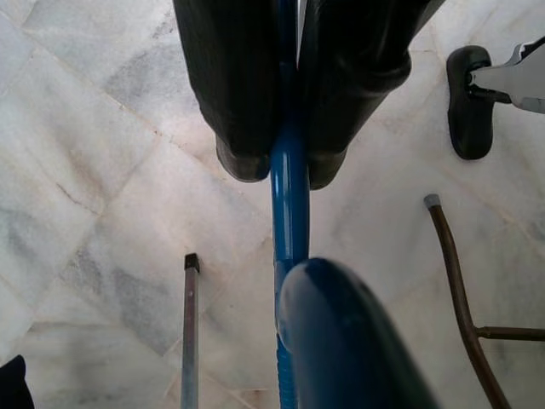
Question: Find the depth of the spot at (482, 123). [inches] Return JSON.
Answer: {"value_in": 23}

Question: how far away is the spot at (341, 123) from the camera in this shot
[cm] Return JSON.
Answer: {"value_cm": 7}

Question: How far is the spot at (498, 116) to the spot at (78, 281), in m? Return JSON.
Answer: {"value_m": 0.84}

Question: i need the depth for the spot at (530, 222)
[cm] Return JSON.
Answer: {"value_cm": 62}

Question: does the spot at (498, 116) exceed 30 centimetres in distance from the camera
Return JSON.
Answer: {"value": true}

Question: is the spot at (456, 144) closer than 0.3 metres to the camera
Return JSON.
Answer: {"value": false}

